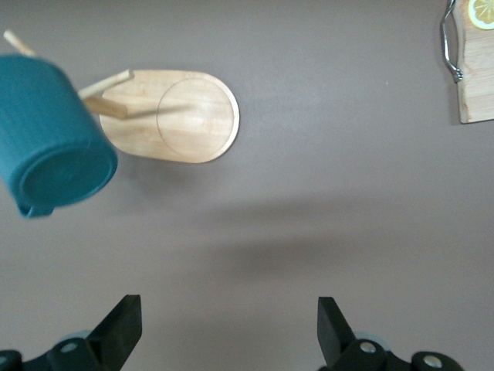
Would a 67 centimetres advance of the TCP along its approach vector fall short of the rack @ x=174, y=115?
no

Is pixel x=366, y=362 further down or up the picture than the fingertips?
down

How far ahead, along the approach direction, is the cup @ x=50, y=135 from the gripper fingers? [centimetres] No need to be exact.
4 centimetres

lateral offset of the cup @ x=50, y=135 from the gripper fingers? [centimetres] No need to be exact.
12 centimetres left

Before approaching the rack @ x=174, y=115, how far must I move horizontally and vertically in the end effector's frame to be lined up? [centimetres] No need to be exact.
10 centimetres left / 15 centimetres up

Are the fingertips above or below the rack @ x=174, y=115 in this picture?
below

